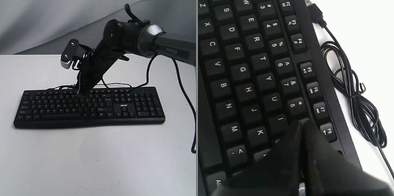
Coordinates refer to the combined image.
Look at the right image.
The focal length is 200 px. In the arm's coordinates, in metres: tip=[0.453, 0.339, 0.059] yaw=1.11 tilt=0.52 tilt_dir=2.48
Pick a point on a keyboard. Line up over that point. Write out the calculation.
Keyboard: at (243, 69)
Going straight down, the gripper lands at: (294, 139)
Gap right in the picture: about -0.045 m
Gap up in the picture: about 0.058 m
Picture right, in the arm's axes = (cos(yaw), sin(yaw)) = (cos(1.11), sin(1.11)) = (0.445, 0.896)
Picture up, in the arm's axes = (-sin(yaw), cos(yaw)) = (-0.896, 0.445)
Move = gap right * picture right + gap up * picture up = -0.045 * (0.445, 0.896) + 0.058 * (-0.896, 0.445) = (-0.072, -0.015) m
Target = tip + move = (0.453, 0.339) + (-0.072, -0.015) = (0.381, 0.324) m
Length of the move = sqrt((-0.072)^2 + (-0.015)^2) = 0.074 m
Lined up before the move (within 0.02 m)? 0.074 >= 0.02, so no
